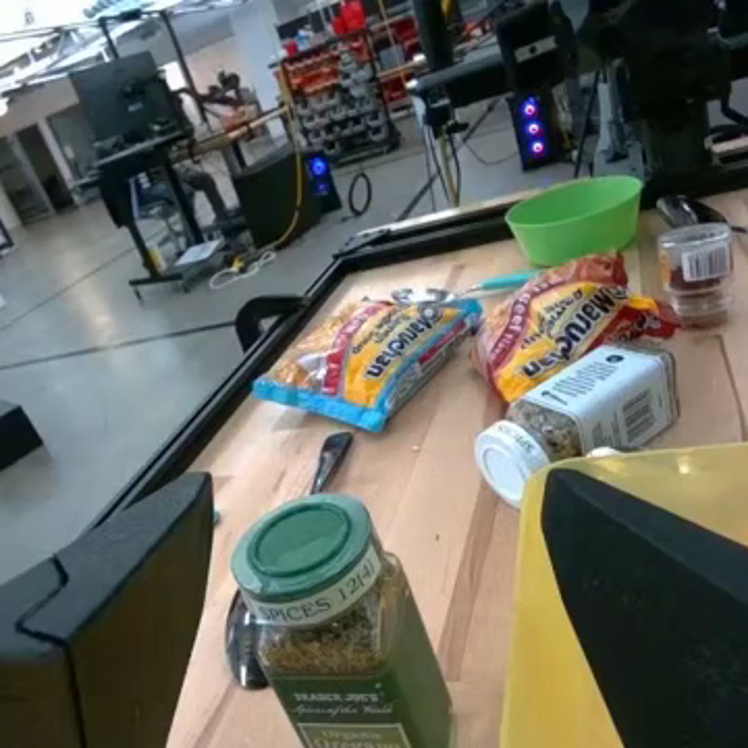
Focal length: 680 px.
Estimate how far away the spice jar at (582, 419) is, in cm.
34.9
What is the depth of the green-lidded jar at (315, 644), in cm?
21.6
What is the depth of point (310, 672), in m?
0.207
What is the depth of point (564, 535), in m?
0.098
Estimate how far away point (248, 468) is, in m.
0.472
